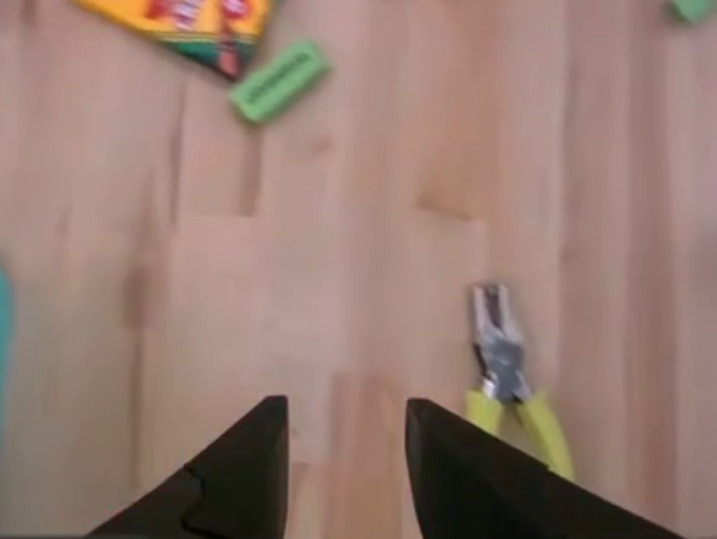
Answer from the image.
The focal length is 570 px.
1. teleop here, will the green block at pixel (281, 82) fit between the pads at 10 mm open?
No
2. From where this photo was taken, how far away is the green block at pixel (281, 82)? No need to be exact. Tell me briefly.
The camera sees the green block at pixel (281, 82) at a depth of 305 mm.
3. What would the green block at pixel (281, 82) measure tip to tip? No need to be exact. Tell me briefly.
Measured end to end, the green block at pixel (281, 82) is approximately 57 mm.
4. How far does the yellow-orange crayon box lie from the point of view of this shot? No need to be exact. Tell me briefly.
Measured from the camera, the yellow-orange crayon box is 300 mm away.
